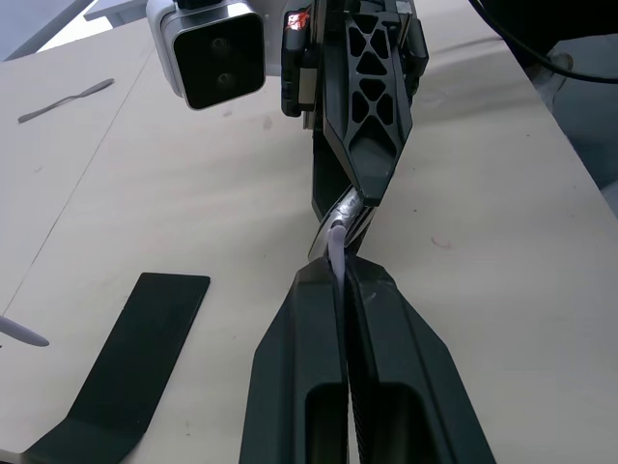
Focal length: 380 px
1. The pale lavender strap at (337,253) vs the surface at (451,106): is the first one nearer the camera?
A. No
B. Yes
B
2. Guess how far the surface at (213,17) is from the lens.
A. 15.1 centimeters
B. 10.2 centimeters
A
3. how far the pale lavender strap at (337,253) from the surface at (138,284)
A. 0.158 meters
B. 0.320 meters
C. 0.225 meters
C
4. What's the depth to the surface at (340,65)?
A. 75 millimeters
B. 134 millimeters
B
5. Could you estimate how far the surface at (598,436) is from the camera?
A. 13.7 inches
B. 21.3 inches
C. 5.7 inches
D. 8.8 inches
C
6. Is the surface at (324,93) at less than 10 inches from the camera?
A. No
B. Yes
B
